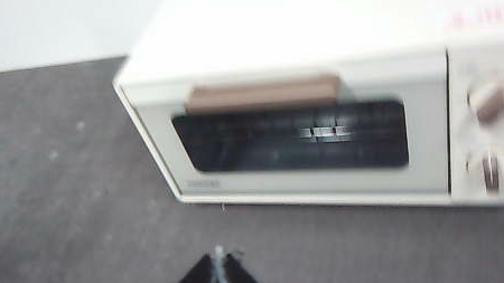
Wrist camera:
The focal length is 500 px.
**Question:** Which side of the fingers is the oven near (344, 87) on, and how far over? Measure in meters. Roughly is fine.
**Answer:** Looks like 0.11 m right.

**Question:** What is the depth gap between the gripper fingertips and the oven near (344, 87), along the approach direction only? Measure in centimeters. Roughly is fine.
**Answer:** 30 cm in the pointing direction.

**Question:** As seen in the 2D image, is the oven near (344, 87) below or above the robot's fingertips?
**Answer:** In the 2D image, the oven near (344, 87) is above the robot's fingertips.

